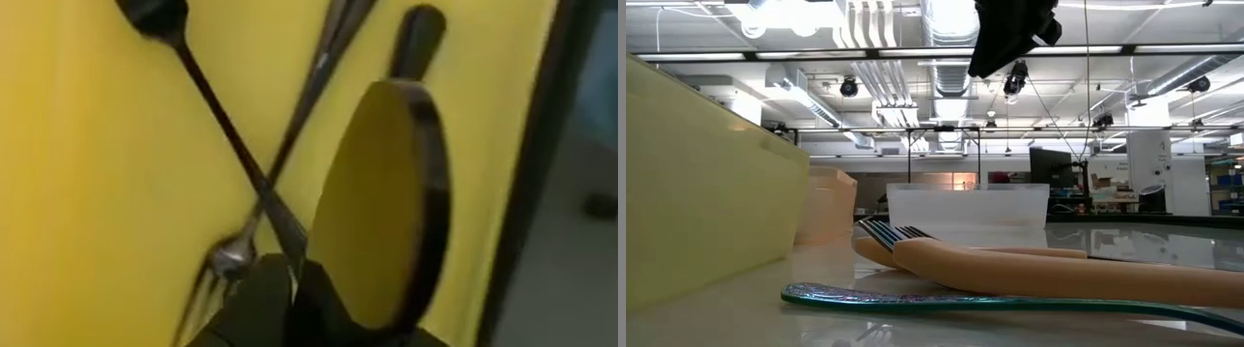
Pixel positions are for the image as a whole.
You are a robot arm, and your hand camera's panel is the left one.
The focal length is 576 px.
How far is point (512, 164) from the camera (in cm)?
26.0
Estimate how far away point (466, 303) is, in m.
0.277
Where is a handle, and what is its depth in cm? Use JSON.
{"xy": [417, 35], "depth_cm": 24.3}
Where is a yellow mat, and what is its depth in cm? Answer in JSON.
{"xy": [43, 121], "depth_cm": 25.4}
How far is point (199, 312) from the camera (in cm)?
27.0
